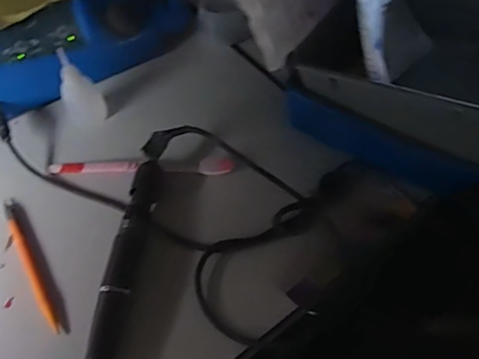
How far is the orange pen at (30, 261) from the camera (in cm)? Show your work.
Edge pixels: (5, 200), (56, 333)
Physical size across the view ≈ 11.7 cm
Size in pixels = √((56 - 5)² + (333 - 200)²) = 142 px
Focal length ≈ 500 px
Distance = focal length × physical size / size in pixels = 500 × 11.7 / 142 = 41.2 cm
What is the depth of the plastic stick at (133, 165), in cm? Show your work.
Edge pixels: (48, 166), (235, 165)
Physical size across the view ≈ 17.0 cm
Size in pixels = √((235 - 48)² + (166 - 165)²) = 187 px
Distance = focal length × physical size / size in pixels = 500 × 17.0 / 187 = 45.5 cm
